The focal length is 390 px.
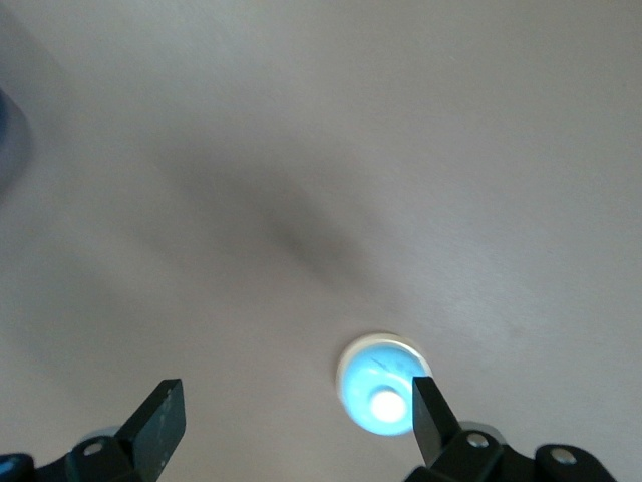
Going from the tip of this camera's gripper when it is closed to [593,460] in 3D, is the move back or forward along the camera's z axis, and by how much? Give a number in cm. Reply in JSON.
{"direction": "back", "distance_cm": 6.9}

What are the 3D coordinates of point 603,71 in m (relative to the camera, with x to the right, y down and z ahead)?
(0.181, -0.110, 0.249)

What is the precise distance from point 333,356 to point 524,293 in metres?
0.139

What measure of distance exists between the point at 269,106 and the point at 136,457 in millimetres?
220

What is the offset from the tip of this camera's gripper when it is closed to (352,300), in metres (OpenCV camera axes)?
(0.031, -0.019, 0.110)

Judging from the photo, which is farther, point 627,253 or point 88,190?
point 88,190

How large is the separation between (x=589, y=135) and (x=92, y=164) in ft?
1.126

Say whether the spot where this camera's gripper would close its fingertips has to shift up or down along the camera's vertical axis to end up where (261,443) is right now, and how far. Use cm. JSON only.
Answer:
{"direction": "down", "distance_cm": 9.0}

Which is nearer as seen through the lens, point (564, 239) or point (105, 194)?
point (564, 239)

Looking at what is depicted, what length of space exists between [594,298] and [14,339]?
42.5cm

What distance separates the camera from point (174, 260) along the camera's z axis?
0.281 meters

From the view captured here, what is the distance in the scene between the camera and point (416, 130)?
0.855 feet

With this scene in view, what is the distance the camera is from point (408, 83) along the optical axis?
25.8cm

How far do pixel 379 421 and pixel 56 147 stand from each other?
29.4cm

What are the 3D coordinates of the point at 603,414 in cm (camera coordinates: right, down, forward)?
(19.4, 11.9, 26.6)

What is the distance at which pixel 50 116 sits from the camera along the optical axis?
0.914 ft

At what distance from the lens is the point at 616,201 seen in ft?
0.836

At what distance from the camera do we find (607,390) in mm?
265

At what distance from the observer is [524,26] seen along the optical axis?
25.0 cm

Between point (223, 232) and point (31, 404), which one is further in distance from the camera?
point (31, 404)

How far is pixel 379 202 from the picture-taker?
267mm

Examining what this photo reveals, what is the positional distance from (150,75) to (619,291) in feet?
1.163

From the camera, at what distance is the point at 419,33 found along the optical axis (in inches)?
10.03

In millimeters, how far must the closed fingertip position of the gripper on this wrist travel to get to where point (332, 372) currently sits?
122

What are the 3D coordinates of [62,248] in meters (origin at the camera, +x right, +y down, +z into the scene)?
(-0.194, 0.004, 0.287)
